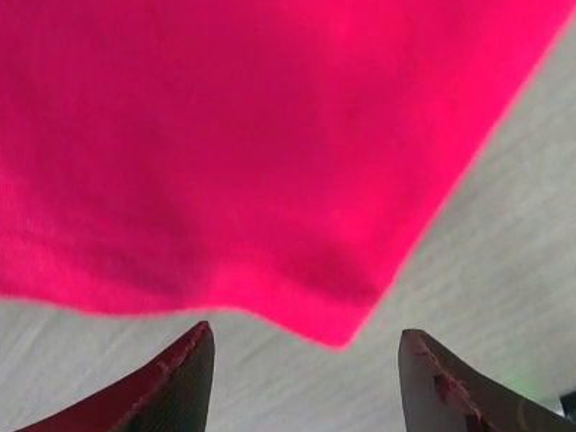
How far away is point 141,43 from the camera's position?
0.106m

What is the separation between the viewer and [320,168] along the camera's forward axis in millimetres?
131

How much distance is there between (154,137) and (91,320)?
3.40 inches

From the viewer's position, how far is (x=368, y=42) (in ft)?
0.355

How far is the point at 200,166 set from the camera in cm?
12.7

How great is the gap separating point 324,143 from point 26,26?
0.061 m

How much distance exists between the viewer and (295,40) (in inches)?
4.26

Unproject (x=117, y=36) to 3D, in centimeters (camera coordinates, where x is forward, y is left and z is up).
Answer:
(10.5, 3.0, 3.2)

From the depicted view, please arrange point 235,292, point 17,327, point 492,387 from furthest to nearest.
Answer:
1. point 17,327
2. point 235,292
3. point 492,387

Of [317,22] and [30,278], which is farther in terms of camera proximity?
[30,278]

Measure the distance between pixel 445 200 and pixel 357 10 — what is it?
0.057 m

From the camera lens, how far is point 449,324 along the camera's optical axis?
187mm

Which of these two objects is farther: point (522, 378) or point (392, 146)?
point (522, 378)

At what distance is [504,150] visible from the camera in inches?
5.13

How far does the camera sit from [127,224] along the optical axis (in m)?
0.134

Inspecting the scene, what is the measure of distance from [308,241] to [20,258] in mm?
70

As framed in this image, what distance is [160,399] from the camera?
3.73 inches

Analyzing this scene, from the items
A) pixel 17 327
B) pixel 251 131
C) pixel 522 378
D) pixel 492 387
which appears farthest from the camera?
pixel 522 378

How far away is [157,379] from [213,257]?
4.7 centimetres

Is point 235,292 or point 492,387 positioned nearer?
point 492,387

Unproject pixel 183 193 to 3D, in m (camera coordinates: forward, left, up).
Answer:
(0.132, 0.024, 0.005)

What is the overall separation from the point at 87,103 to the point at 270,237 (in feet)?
0.178

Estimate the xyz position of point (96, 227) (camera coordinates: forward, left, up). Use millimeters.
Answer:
(133, 44, -3)
